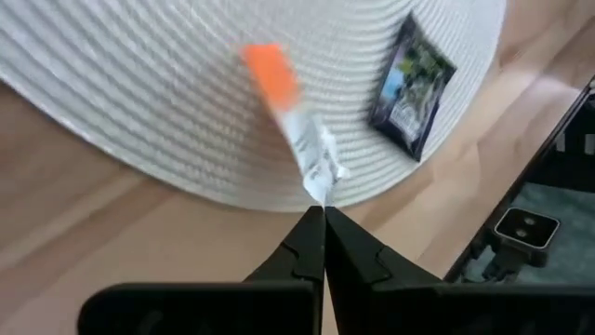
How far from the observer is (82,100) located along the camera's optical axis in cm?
9.7

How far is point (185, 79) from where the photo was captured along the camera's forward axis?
114mm

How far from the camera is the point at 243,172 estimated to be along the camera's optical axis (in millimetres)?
137

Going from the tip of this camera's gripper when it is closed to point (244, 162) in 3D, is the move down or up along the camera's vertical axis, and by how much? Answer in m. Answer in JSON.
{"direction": "up", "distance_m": 0.023}

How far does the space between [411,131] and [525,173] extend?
25.4 cm

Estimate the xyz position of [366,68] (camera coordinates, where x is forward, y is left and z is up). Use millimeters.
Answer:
(170, -38, 58)

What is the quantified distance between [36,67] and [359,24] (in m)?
0.140

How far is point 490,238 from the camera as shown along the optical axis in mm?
297

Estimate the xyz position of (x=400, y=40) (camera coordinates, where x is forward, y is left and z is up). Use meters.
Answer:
(0.179, -0.060, 0.078)

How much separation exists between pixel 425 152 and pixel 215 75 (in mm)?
165

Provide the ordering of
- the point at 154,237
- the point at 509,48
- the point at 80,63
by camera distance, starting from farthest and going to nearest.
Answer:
1. the point at 509,48
2. the point at 154,237
3. the point at 80,63

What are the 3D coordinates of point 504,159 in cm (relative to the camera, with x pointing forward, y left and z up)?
(32.0, -21.9, 1.2)

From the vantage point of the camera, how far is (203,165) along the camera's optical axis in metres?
0.125

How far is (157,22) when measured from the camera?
4.14 inches

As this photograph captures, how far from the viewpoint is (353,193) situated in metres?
0.183

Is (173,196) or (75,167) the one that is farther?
(173,196)

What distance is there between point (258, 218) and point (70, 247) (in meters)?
0.075

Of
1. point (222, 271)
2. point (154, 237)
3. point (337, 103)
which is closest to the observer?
point (154, 237)

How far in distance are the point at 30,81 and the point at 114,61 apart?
24 millimetres

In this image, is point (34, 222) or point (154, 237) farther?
point (154, 237)

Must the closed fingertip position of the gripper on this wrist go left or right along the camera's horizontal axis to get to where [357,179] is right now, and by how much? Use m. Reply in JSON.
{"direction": "right", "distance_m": 0.025}

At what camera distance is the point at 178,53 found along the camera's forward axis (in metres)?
0.110

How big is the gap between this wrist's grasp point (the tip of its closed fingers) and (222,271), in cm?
6.4

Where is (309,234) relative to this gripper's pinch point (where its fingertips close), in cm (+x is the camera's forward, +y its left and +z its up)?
(-3.1, 0.8, 0.2)

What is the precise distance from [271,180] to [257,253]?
38 mm

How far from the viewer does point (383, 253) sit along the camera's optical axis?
69 millimetres
